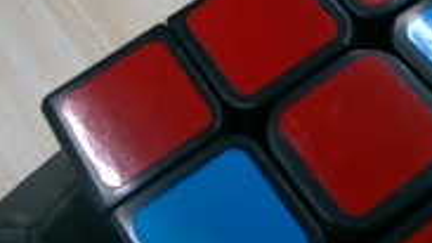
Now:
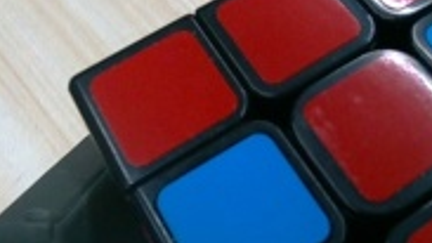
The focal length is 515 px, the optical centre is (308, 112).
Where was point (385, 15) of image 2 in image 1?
moved
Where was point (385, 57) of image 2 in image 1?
moved
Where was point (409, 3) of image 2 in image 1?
moved
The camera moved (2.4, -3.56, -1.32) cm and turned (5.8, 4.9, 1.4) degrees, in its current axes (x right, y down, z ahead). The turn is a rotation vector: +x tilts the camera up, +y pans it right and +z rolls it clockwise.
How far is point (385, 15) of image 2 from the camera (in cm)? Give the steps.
Same point in image 1: it moved, so can't triangulate
Depth by eye ≈ 7.1 cm
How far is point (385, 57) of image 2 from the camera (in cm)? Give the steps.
Same point in image 1: it moved, so can't triangulate
Depth by eye ≈ 6.8 cm
